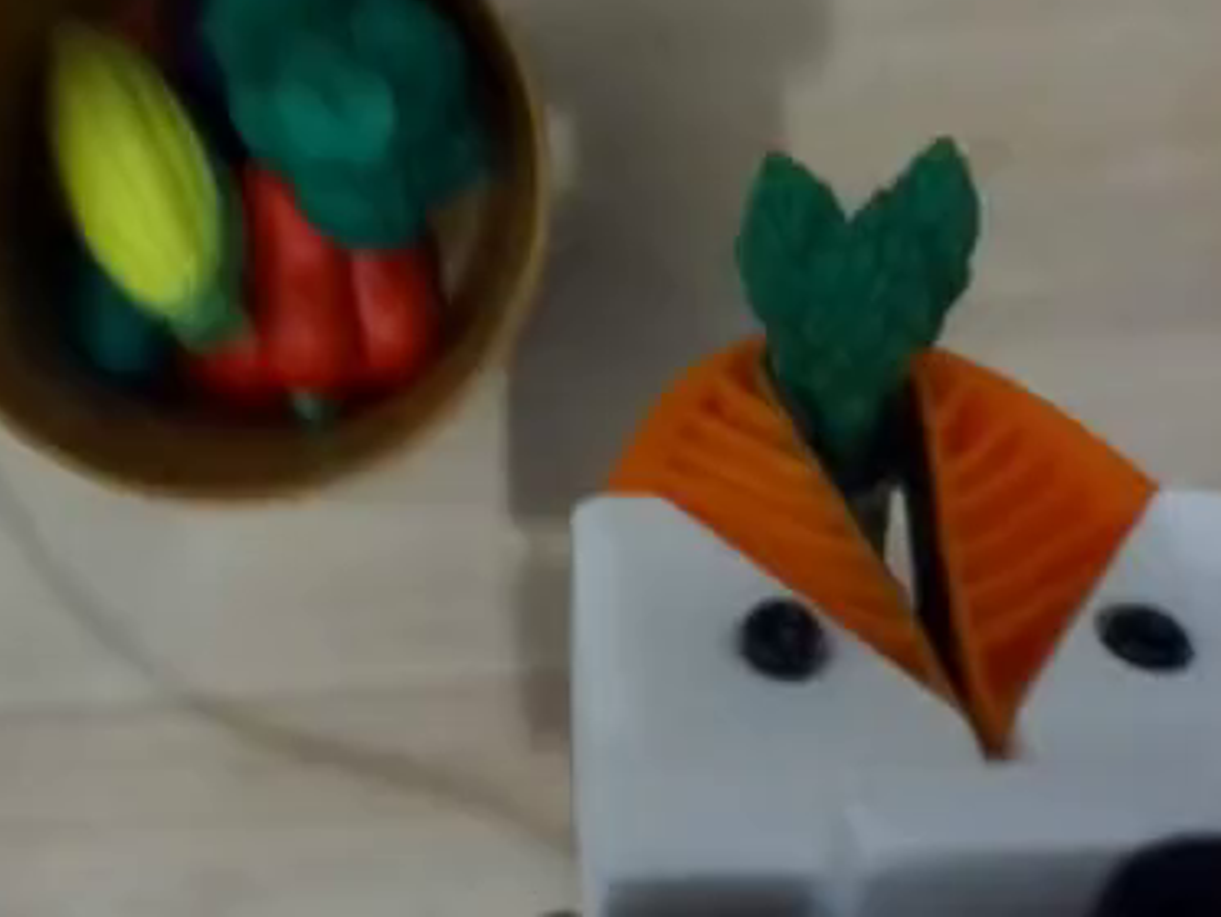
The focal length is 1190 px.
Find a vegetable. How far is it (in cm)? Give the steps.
Position in the image: (338, 342)
Endpoints: (251, 284), (438, 334)
Size in pixels = √((438 − 251)² + (334 − 284)²) = 194 px
Real size ≈ 4.4 cm
Distance from the camera = focal length × real size / size in pixels = 1190 × 4.4 / 194 = 27.0 cm
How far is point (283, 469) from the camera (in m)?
0.262
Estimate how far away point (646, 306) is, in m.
0.350
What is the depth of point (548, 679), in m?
0.363
